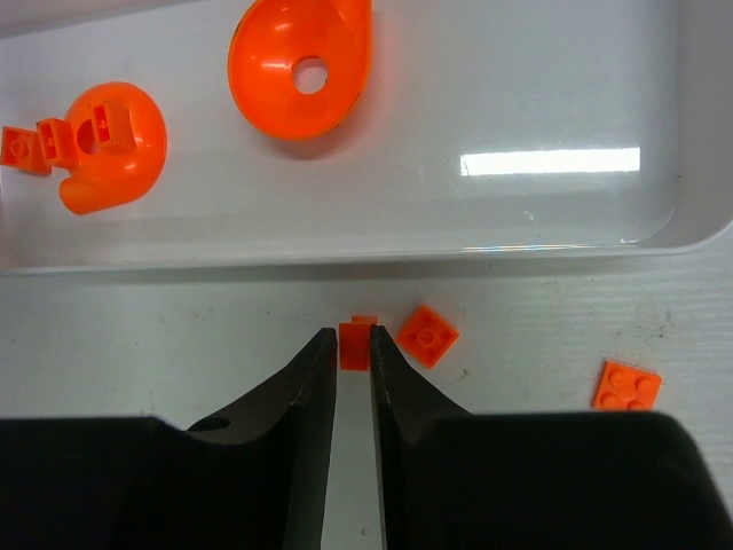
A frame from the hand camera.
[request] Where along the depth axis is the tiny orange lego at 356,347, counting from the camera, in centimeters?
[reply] around 15.0 cm
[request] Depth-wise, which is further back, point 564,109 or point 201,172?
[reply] point 201,172
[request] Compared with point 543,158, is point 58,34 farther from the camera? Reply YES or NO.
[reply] YES
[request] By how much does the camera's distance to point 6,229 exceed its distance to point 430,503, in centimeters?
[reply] around 16.1 cm
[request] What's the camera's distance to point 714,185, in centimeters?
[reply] around 13.2 cm
